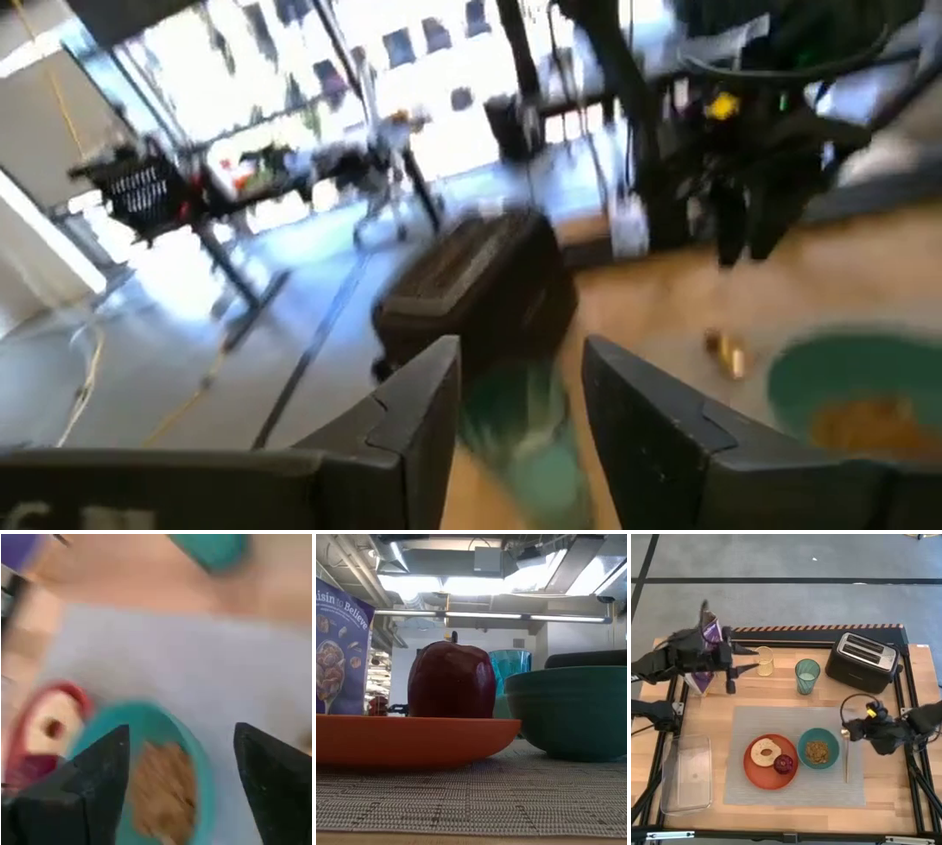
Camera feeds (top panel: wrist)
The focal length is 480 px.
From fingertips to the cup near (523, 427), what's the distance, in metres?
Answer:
0.330 metres
